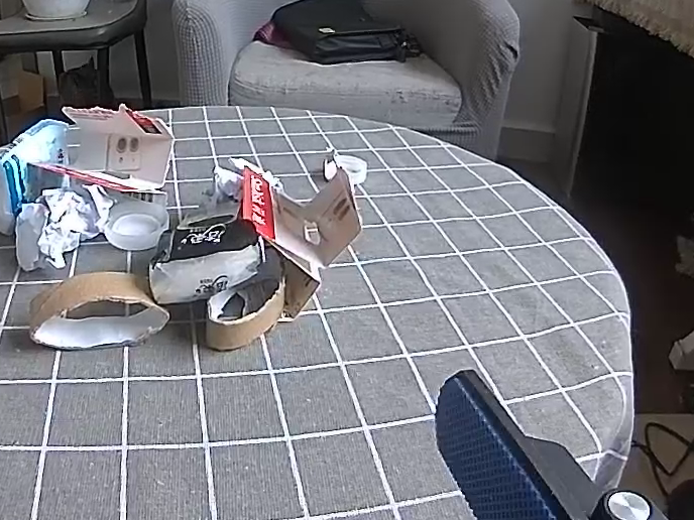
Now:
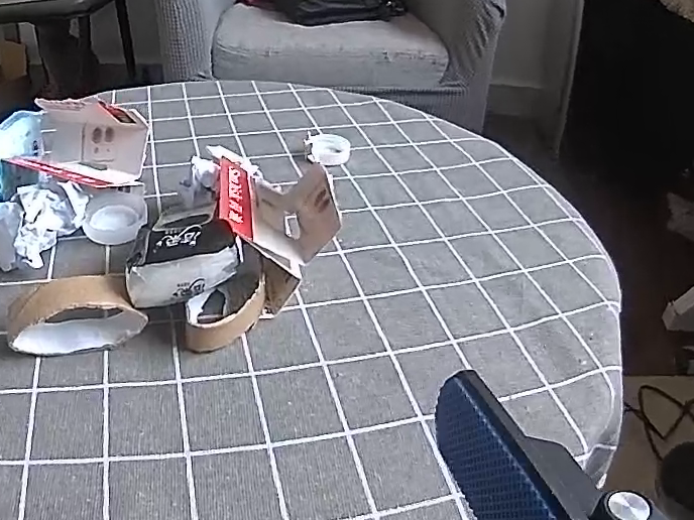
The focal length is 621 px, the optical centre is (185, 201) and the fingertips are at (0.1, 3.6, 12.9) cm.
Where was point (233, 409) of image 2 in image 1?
[252, 404]
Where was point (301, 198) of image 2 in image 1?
[321, 209]
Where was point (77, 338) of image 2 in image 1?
[98, 333]
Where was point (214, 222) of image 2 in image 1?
[238, 221]
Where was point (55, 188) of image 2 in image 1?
[81, 191]
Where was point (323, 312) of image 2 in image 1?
[341, 317]
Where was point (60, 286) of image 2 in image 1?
[83, 281]
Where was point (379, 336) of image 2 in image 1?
[396, 340]
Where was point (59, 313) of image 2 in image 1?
[81, 306]
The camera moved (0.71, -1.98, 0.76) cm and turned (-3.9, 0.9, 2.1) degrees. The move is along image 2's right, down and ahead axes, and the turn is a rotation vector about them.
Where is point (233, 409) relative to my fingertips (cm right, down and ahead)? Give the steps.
Same point in image 1: (252, 404)
Lens distortion: small
With the camera's turn undone = (252, 404) rotated by (3.9, -0.9, -2.1) degrees = (247, 356)
Disparity in y = 356 - 409 = -53 px
Pixels from centre = 356 - 201 = 155 px
Depth = (focal length * move down - pixels from centre * move ahead) / disparity = (621 * (-1.98) - 155 * 0.76) / (-53) = (-1229.58 - 117.8) / (-53) = -1347.38 / (-53) = 25.4 cm
Right of the camera: about 2.1 cm
Down from the camera: about 8.9 cm
From the fingertips = (right, down, depth) - fingertips = (2.1, 8.9, 25.4) - (0.1, 3.6, 12.9) = (2.0, 5.3, 12.5) cm
Between the fingers? no
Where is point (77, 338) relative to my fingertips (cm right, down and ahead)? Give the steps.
Same point in image 1: (98, 333)
Lens distortion: small
With the camera's turn undone = (98, 333) rotated by (3.9, -0.9, -2.1) degrees = (93, 293)
Disparity in y = 293 - 338 = -45 px
Pixels from centre = 293 - 201 = 92 px
Depth = (focal length * move down - pixels from centre * move ahead) / disparity = (621 * (-1.98) - 92 * 0.76) / (-45) = (-1229.58 - 69.92) / (-45) = -1299.5 / (-45) = 28.9 cm
Right of the camera: about -5.2 cm
Down from the camera: about 6.5 cm
From the fingertips = (right, down, depth) - fingertips = (-5.2, 6.5, 28.9) - (0.1, 3.6, 12.9) = (-5.3, 2.9, 16.0) cm
Between the fingers? no
